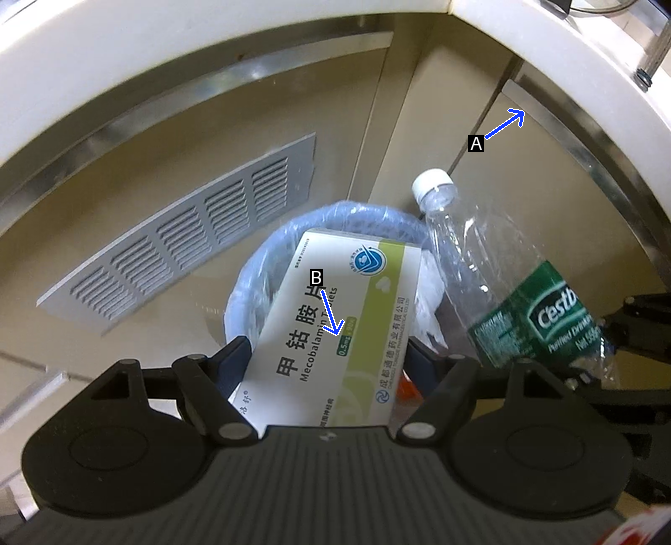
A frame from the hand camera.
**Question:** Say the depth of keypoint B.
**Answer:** ~13.8 centimeters

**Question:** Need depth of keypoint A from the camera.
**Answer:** ~16.7 centimeters

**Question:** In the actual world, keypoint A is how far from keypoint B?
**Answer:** ~19.2 centimeters

